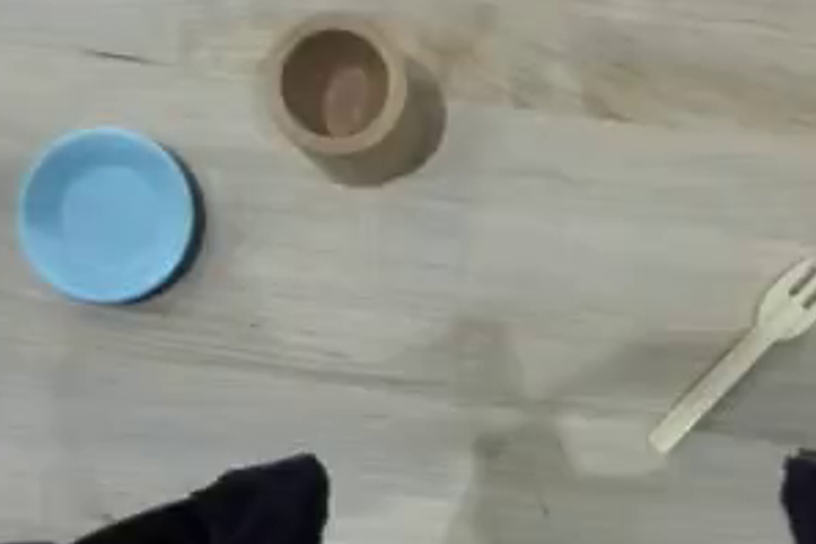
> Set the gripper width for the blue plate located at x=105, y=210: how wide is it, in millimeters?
Around 79 millimeters, I'd say.
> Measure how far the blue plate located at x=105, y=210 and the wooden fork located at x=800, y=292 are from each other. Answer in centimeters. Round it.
It comes to 32 centimeters.
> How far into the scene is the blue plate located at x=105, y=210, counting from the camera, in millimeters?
It's about 456 millimeters away.
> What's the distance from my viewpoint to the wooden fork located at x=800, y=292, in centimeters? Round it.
Somewhere near 46 centimeters.
